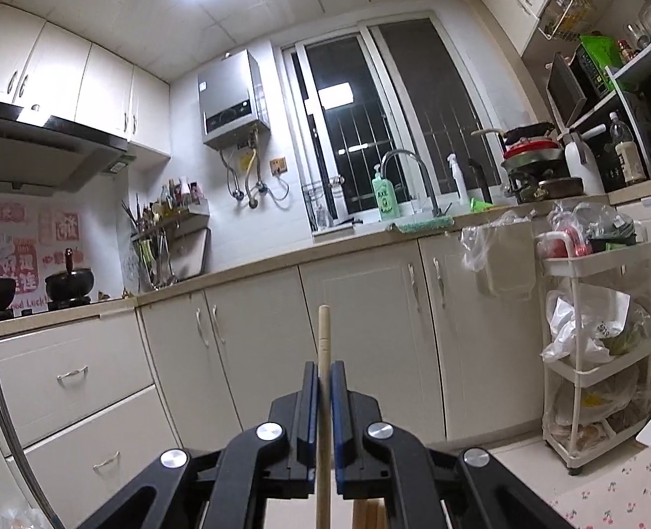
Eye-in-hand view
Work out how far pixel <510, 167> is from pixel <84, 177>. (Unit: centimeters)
My estimate is 208.9 centimeters.
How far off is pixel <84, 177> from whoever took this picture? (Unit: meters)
I'd estimate 1.235 meters.
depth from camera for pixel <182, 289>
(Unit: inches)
I'd estimate 41.6 inches.
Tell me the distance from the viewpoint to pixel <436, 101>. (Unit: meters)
Approximately 1.479 meters.
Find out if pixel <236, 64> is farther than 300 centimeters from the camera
Nope.
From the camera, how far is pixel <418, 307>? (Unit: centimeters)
It's 86.2 centimeters away.
